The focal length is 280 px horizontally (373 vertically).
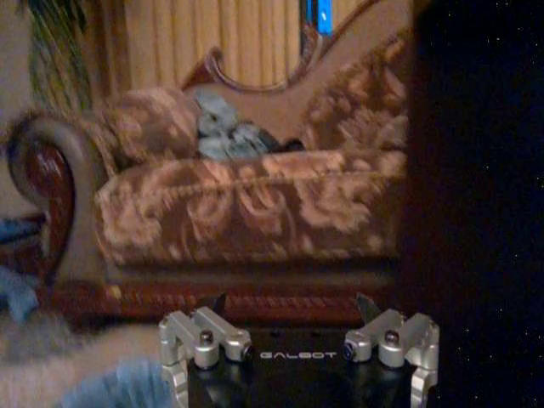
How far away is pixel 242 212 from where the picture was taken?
0.80 m

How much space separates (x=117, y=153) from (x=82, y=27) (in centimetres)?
148.7

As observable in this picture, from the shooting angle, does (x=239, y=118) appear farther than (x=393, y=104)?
Yes

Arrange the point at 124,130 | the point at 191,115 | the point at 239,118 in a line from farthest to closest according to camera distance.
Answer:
the point at 239,118 > the point at 191,115 > the point at 124,130

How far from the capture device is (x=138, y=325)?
1.07 metres

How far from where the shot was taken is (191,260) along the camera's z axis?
2.742 feet

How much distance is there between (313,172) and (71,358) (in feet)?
3.07

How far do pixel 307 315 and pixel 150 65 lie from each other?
219.3 centimetres

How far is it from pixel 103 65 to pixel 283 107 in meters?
1.71

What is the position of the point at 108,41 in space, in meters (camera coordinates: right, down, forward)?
(-1.395, -1.059, 2.290)

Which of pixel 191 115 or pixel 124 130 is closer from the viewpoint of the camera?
pixel 124 130

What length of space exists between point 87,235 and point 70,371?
0.33 metres

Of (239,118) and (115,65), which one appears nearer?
(239,118)

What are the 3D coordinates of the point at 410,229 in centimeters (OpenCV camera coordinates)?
(22.9, 2.4, 46.5)

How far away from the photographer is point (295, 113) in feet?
5.28

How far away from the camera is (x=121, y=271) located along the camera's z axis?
956mm

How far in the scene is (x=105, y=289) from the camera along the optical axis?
3.172 ft

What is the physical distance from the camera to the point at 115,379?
40.4 cm

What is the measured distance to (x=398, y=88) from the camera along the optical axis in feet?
4.38

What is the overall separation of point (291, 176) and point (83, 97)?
188.3 centimetres

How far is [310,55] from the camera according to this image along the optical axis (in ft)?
5.52

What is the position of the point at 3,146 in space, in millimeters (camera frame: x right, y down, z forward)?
(-873, -153, 884)

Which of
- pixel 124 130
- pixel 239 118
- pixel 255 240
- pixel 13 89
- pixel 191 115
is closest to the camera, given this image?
pixel 255 240
